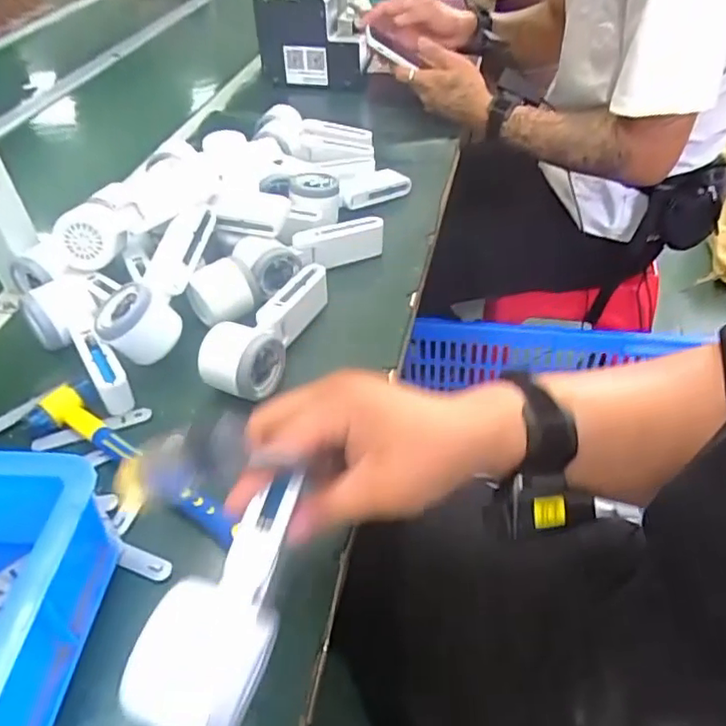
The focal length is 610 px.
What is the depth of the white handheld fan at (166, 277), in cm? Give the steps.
Edge pixels: (213, 209), (105, 343)
Real size: about 15.9 cm
Apparent size = sqrt((213 - 105)^2 + (343 - 209)^2) = 172 px
Depth = focal length * real size / apparent size = 610 * 15.9 / 172 = 56.4 cm
